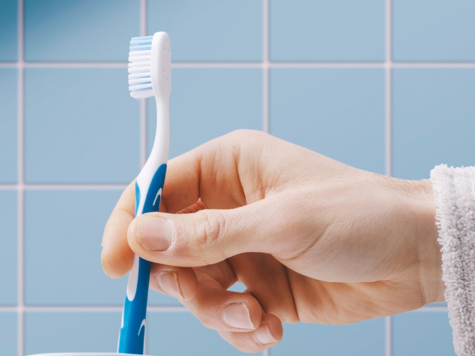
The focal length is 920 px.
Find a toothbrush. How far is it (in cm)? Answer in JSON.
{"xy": [149, 178], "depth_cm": 42.6}
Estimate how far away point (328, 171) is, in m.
0.491
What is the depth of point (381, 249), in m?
0.492
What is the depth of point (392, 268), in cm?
51.0
